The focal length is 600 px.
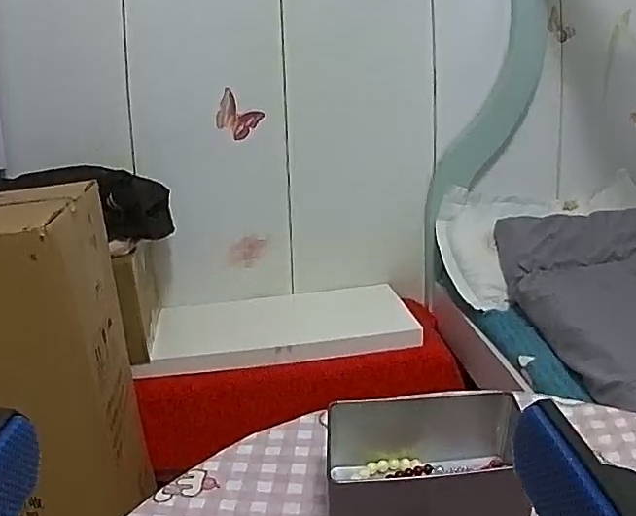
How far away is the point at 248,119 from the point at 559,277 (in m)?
0.843

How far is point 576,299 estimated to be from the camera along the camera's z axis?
118.1cm

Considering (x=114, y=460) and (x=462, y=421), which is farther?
(x=114, y=460)

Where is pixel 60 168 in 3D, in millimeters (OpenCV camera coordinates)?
(-625, -217, 1365)

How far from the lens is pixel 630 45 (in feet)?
5.118

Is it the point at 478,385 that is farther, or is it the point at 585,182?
the point at 585,182

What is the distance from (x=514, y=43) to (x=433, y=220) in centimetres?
53.7

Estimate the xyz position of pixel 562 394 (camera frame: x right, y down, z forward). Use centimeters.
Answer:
(44.8, 24.8, 101.8)

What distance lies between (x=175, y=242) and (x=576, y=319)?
1.000 metres

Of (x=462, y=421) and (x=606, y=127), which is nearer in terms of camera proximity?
(x=462, y=421)

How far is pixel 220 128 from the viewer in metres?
1.480

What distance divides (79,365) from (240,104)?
2.730ft

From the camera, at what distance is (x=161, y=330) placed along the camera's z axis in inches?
57.28

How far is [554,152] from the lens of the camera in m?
1.630

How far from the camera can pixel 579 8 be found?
150.7 centimetres

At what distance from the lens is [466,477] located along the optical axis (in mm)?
354

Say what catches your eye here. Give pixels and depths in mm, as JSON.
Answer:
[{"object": "red low bench", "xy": [302, 390], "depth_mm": 1334}]

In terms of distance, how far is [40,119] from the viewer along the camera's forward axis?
4.553 feet
